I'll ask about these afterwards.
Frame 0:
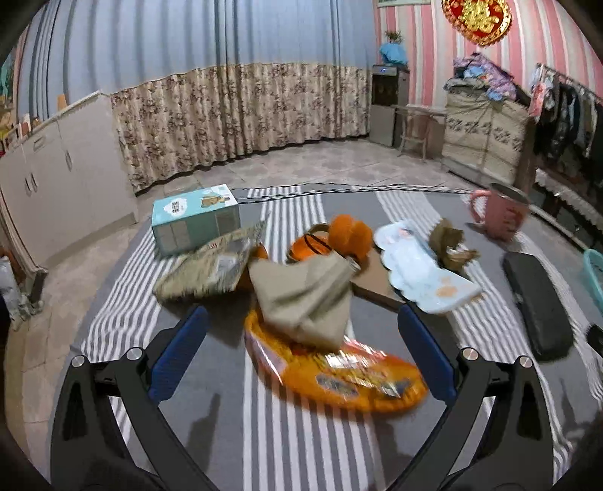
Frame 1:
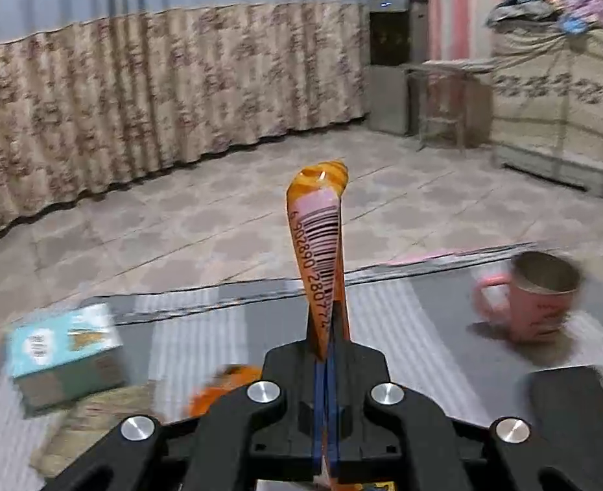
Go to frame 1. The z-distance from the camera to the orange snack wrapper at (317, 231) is 10.2 cm.
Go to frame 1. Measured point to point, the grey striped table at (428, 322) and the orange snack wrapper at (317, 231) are 30.8 cm apart.
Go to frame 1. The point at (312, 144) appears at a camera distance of 262.8 cm.
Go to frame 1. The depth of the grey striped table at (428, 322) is 37.5 cm.
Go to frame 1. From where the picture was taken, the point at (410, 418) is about 7.0 cm away.
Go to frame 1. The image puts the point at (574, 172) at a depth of 172.3 cm.
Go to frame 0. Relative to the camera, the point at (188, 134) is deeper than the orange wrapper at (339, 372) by 158.4 cm.
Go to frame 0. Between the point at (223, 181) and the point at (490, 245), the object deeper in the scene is the point at (223, 181).
